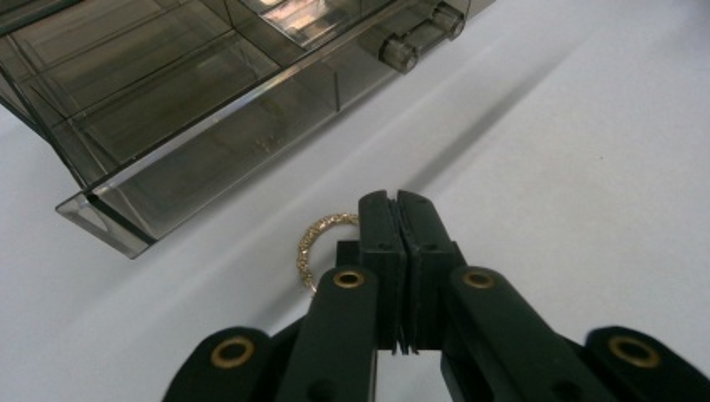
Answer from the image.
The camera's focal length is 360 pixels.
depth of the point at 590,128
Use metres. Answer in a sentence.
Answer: The estimated depth of the point at 590,128 from the camera is 0.207 m.
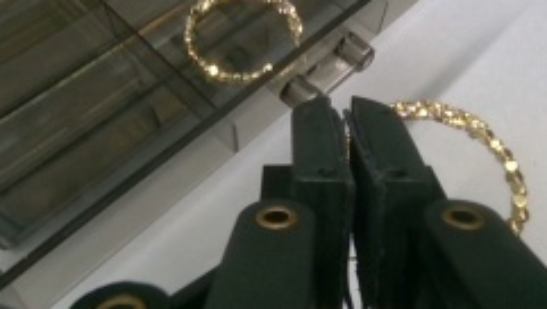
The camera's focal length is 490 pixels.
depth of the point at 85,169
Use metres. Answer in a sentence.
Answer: The estimated depth of the point at 85,169 from the camera is 0.217 m.
